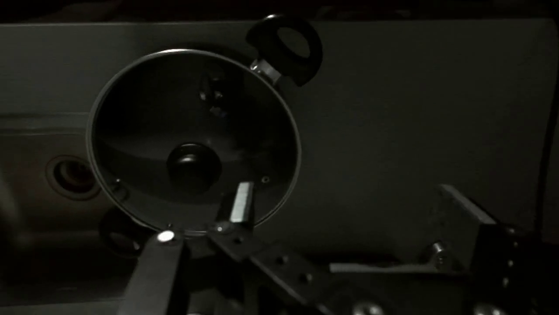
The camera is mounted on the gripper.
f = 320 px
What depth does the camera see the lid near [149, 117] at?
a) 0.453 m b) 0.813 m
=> a) 0.453 m
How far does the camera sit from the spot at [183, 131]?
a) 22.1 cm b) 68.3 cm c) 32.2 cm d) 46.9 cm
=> d) 46.9 cm
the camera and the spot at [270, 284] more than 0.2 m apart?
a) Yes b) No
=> b) No
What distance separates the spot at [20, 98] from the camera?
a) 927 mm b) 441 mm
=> b) 441 mm
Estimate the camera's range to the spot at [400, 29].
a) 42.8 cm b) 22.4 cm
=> a) 42.8 cm
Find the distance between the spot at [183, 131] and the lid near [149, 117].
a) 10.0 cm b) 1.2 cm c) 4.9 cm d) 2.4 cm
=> c) 4.9 cm
